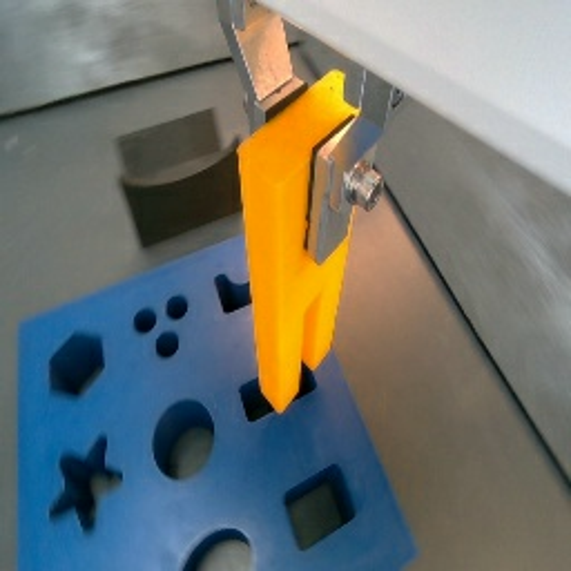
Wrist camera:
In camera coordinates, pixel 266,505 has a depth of 228 mm.
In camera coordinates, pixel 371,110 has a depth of 106 mm.
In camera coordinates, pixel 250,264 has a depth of 152 mm.
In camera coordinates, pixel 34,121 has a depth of 463 mm.
